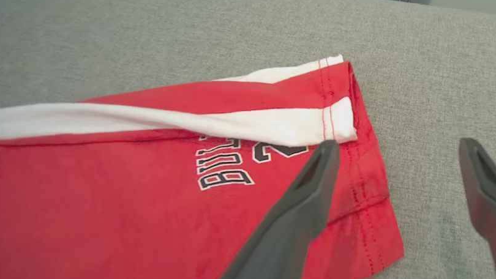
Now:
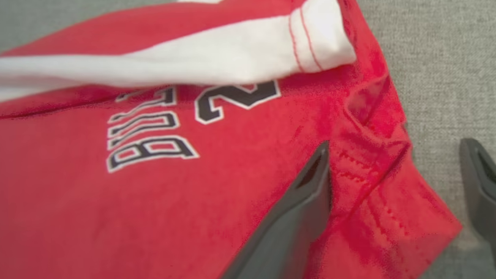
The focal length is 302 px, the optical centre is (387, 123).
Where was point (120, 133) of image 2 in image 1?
[205, 164]
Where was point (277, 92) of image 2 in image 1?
[306, 149]
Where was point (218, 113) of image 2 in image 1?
[267, 157]
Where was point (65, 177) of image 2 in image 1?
[170, 189]
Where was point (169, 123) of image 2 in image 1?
[236, 160]
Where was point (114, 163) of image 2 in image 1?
[204, 184]
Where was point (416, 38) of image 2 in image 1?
[396, 127]
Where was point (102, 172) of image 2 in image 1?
[196, 188]
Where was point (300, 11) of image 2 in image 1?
[329, 110]
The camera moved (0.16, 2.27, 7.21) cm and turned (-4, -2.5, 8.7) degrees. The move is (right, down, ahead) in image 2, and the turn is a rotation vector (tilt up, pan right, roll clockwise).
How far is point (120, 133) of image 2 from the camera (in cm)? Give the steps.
In image 1: (205, 164)
Lens distortion: too large to triangulate
Depth ≈ 10.2 cm
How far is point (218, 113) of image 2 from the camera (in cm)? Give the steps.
In image 1: (267, 157)
Lens distortion: small
With the camera's turn undone = (267, 157) rotated by (4, 2.5, -8.7) degrees = (288, 152)
Shift in x = 288 − 218 = 70 px
Pixels from centre = 288 − 387 = -99 px
Depth = (focal length × move right − pixels from centre × move ahead) ÷ shift = (302 × 0.16 − (-99) × 7.21) ÷ 70 = (48.32 − (-713.79)) ÷ 70 = 762.11 ÷ 70 = 10.9 cm
